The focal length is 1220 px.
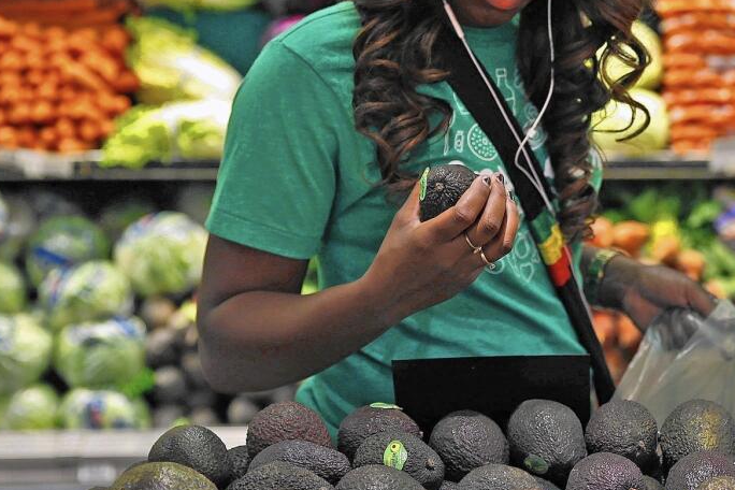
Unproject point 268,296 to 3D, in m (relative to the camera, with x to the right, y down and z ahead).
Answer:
(-0.13, 0.07, 1.62)

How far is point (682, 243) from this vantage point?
3.90m

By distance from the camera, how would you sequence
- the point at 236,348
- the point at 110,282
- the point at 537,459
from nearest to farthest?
1. the point at 537,459
2. the point at 236,348
3. the point at 110,282

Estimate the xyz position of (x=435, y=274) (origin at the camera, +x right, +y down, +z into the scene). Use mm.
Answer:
(80, 34, 1417)

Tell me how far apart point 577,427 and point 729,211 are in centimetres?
264

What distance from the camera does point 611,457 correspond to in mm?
1335

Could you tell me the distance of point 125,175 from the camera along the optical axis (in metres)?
3.75

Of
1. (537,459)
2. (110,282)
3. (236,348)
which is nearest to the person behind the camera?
(537,459)

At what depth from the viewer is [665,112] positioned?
12.9 ft

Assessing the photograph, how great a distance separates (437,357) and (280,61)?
1.46ft

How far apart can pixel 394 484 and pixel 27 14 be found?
315 centimetres

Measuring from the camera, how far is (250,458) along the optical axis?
1.43 metres

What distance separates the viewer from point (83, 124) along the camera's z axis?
3767mm

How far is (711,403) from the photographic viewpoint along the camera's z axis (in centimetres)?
147

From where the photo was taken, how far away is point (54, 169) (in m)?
3.70

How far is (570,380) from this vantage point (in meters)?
1.53

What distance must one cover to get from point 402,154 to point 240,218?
8.9 inches

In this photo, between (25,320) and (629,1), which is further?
(25,320)

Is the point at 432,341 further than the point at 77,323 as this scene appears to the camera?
No

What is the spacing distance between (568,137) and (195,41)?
248cm

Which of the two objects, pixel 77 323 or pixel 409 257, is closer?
pixel 409 257

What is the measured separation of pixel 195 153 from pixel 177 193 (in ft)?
1.34

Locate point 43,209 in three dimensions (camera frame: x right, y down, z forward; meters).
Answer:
(-1.05, -0.12, 4.05)
